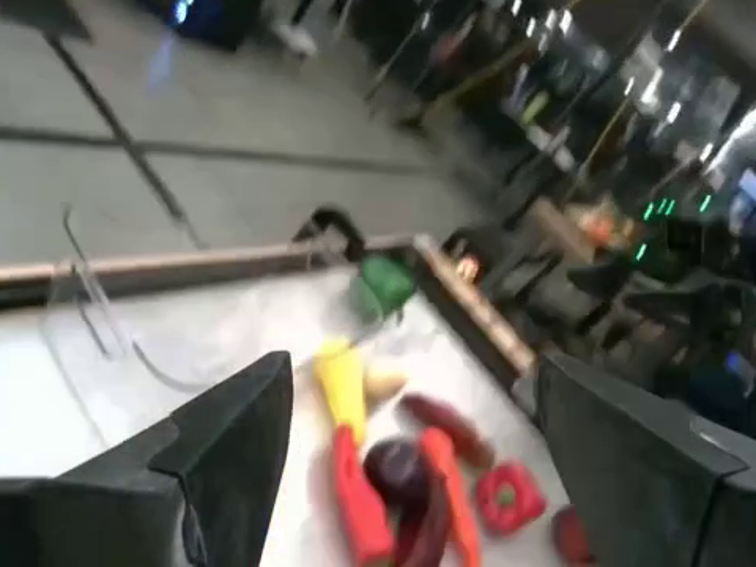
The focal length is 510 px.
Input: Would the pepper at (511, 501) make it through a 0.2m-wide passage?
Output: Yes.
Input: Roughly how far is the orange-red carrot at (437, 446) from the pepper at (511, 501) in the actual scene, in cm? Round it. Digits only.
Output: 10
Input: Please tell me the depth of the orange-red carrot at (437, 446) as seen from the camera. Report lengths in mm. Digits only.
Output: 537
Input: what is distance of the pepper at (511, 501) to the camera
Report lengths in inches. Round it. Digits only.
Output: 21
